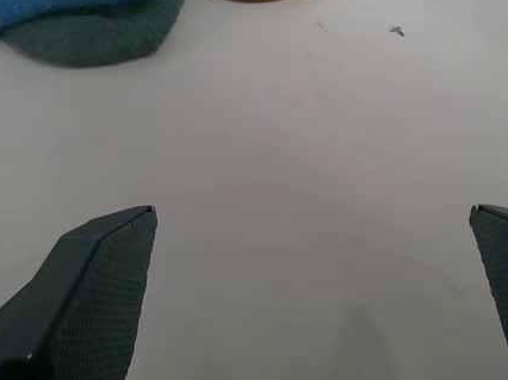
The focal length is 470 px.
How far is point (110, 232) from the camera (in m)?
0.079
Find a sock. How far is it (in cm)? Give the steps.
Pixel: (121, 32)
Opposite edges: (31, 55), (180, 8)
Span in the image = √((180 - 31)² + (55 - 8)²) = 156 px
Actual span ≈ 6.3 cm
Depth = focal length × actual span / span in the image = 470 × 6.3 / 156 = 19.0 cm
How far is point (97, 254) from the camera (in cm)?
7.2
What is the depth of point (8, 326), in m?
0.060
